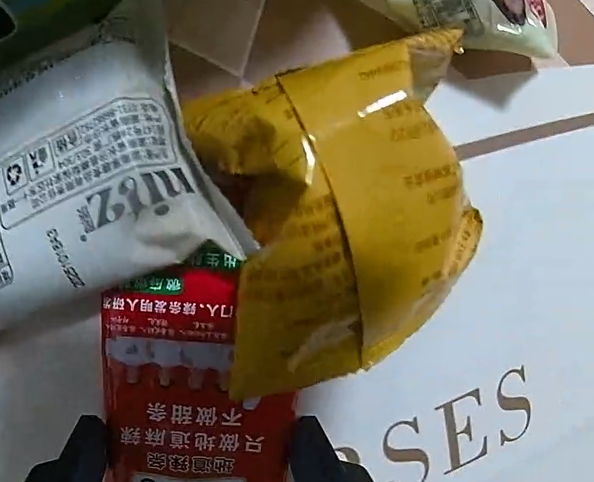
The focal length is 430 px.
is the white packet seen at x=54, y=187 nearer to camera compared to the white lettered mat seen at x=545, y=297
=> yes
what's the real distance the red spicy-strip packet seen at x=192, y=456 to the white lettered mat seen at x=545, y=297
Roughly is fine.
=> 133mm
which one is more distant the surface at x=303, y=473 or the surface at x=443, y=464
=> the surface at x=443, y=464
